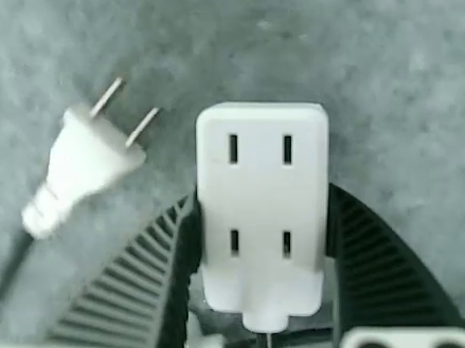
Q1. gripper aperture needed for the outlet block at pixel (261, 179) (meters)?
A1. Around 0.030 m across.

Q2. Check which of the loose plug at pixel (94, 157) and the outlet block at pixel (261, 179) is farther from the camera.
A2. My answer is the loose plug.

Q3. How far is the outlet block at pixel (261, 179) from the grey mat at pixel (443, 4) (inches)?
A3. About 2.6 in, straight-line.

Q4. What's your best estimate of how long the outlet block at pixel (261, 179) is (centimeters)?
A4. It's about 5.8 cm long.

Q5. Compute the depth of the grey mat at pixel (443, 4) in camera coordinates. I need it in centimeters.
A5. The grey mat at pixel (443, 4) sits about 12.4 cm away.

